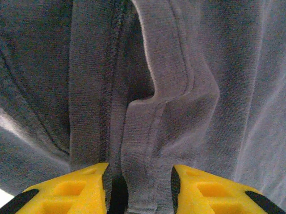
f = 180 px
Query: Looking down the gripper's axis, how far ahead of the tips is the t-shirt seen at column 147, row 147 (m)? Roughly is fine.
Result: 0.02 meters
